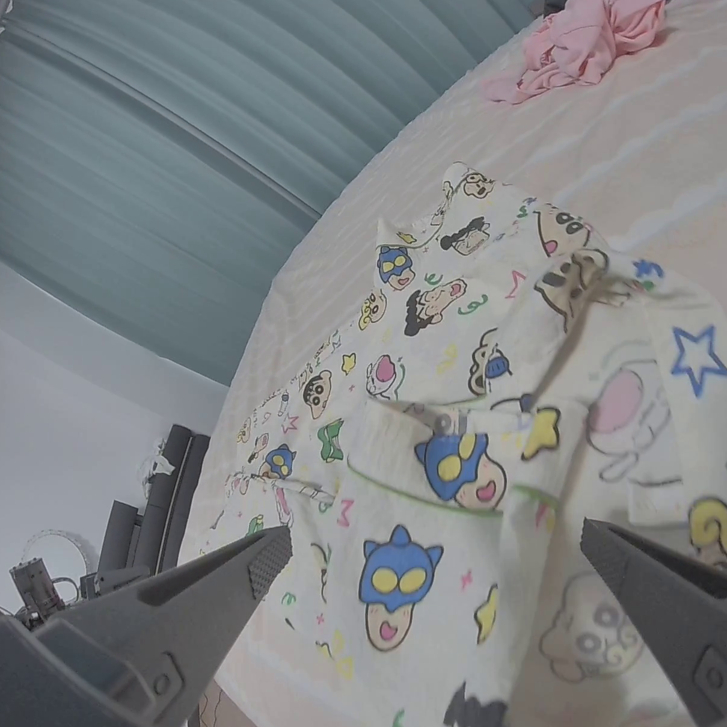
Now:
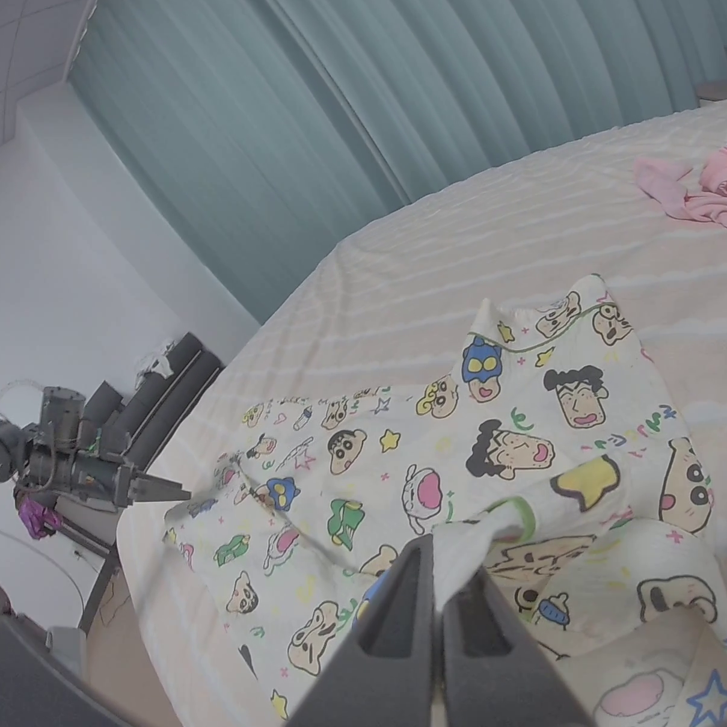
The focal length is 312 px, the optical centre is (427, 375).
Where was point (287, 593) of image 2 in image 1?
[301, 522]
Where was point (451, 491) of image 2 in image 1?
[400, 357]
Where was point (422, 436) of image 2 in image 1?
[370, 341]
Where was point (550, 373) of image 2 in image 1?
[444, 239]
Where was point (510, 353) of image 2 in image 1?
[416, 249]
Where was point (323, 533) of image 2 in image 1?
[319, 463]
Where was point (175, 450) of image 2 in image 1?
[196, 513]
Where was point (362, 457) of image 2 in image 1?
[332, 390]
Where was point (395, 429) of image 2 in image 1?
[350, 351]
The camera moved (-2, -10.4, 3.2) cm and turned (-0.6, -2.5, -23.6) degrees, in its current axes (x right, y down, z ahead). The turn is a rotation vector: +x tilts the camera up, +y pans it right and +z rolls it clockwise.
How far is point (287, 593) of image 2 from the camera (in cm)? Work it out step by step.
Same point in image 1: (301, 522)
Lens distortion: too large to triangulate
Depth by eye ≈ 20.3 cm
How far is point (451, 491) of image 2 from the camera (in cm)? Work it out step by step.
Same point in image 1: (400, 357)
Lens distortion: small
Corrected for the turn = (400, 357) rotated by (0.6, 2.5, 23.6) degrees = (423, 347)
Parallax in y = 347 - 491 = -144 px
Pixels from centre = 347 - 375 = -28 px
Depth = (focal length × move down - pixels from centre × move ahead) / parallax = (312 × (-10.4) - (-28) × 3.2) / (-144) = (-3244.8 - (-89.6)) / (-144) = -3155.2 / (-144) = 21.9 cm
